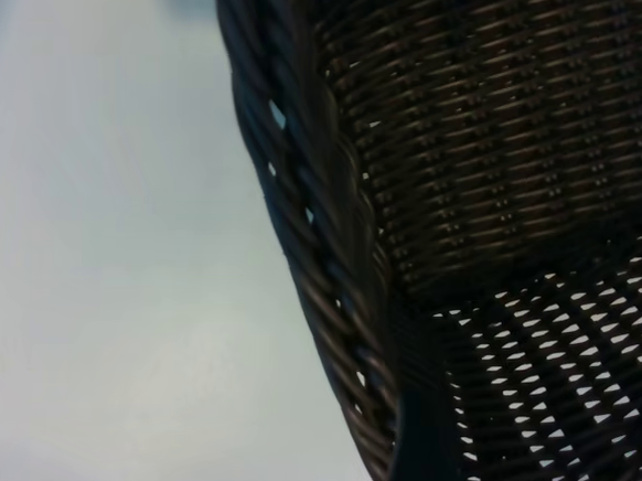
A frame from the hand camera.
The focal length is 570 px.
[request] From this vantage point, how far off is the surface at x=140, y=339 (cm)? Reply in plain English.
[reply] The scene depth at the surface at x=140, y=339 is 20.9 cm.
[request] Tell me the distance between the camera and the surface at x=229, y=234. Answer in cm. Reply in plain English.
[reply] In this image, the depth of the surface at x=229, y=234 is roughly 20.4 cm.
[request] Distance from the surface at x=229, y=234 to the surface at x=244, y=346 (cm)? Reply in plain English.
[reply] Measured in 3D, the distance from the surface at x=244, y=346 to the surface at x=229, y=234 is 4.4 cm.
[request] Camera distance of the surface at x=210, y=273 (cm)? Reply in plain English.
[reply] The distance between the lens and the surface at x=210, y=273 is 20.6 cm.
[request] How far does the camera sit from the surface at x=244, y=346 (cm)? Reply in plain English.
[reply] The camera sees the surface at x=244, y=346 at a depth of 21.6 cm.
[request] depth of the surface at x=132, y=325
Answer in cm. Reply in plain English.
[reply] As far as I can tell, the surface at x=132, y=325 is 20.8 cm from the camera.
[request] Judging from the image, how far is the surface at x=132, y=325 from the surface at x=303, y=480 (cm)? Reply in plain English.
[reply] The distance from the surface at x=132, y=325 to the surface at x=303, y=480 is 9.7 cm.
